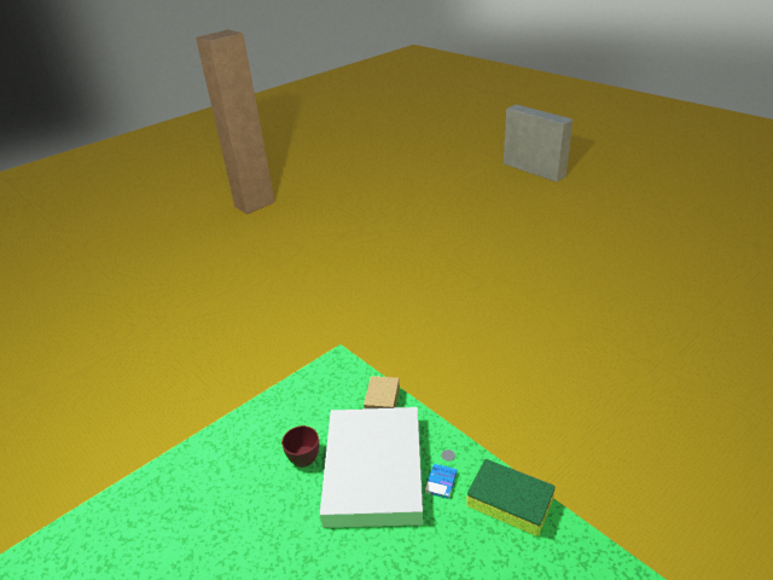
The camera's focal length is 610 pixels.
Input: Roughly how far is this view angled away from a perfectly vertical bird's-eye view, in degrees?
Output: around 54°
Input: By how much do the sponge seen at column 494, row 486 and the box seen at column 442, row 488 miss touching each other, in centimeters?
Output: around 2.8 cm
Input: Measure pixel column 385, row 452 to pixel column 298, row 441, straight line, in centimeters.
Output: around 15.3 cm
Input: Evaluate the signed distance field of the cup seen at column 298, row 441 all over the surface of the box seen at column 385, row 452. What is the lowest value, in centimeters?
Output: around 1.3 cm
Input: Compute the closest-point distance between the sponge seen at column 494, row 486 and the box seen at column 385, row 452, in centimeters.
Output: around 6.6 cm
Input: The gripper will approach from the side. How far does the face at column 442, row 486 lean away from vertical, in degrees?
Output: around 89°
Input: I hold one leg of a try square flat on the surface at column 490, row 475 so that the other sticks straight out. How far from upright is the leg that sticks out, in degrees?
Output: around 0°
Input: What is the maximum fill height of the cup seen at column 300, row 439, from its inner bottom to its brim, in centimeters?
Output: around 3.9 cm
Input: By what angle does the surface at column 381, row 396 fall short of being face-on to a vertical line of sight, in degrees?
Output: around 0°
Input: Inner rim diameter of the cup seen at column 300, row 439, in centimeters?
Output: around 5.5 cm
